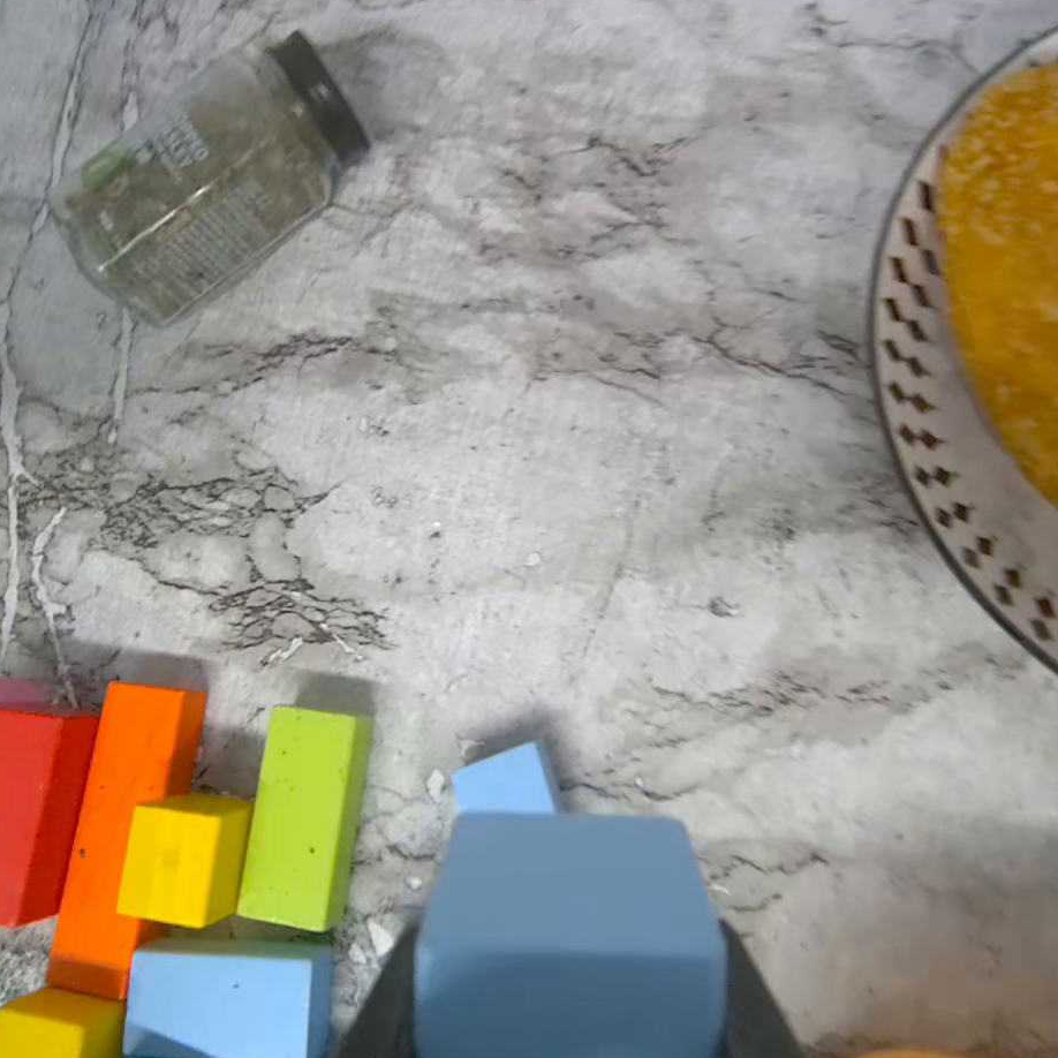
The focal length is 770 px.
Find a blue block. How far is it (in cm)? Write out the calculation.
Location: (569, 965)
Opposite edges: (414, 1028), (720, 1035)
Size in the image = √((720 - 414)² + (1035 - 1028)²) = 306 px
Real size ≈ 3.0 cm
Depth = focal length × real size / size in the image = 770 × 3.0 / 306 = 7.5 cm
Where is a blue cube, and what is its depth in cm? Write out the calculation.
Location: (224, 998)
Opposite edges: (129, 989), (328, 1008)
Size in the image = √((328 - 129)² + (1008 - 989)²) = 200 px
Real size ≈ 6.4 cm
Depth = focal length × real size / size in the image = 770 × 6.4 / 200 = 24.6 cm
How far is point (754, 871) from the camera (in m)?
0.23
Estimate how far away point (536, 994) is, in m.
0.07
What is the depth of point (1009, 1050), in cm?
21.4
